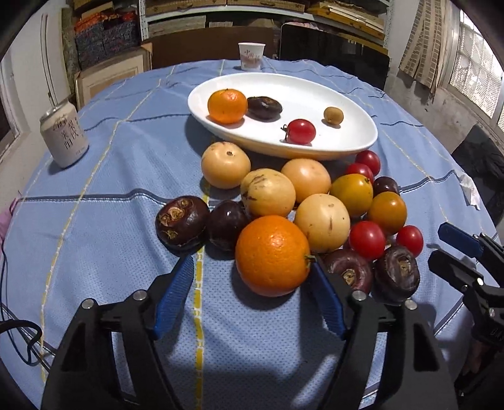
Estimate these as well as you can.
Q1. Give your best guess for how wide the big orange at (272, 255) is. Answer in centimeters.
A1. 3.9 cm

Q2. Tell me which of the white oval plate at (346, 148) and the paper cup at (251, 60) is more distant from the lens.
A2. the paper cup

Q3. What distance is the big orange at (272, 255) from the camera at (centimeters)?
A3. 9.1 cm

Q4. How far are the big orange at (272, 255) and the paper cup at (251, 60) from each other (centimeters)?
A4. 52.2 cm

